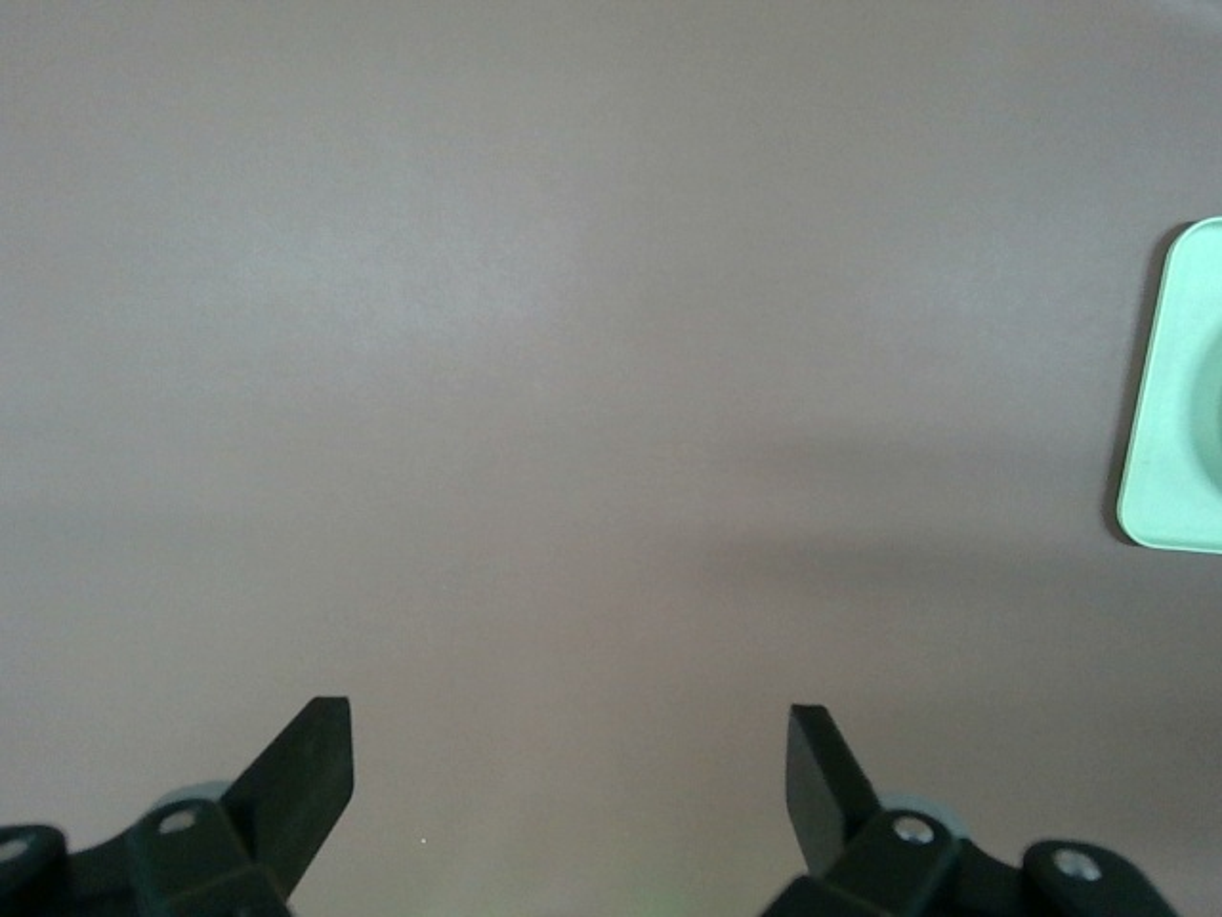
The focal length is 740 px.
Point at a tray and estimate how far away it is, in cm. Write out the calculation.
Pixel: (1165, 411)
Opposite edges: (1168, 247), (1168, 549)
Span in pixels = 549 - 247 = 302 px
Actual span ≈ 24.8 cm
Distance from the camera = focal length · actual span / span in pixels = 740 · 24.8 / 302 = 60.8 cm
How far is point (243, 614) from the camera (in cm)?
64.8
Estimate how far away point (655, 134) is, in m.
0.584
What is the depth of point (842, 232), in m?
0.592
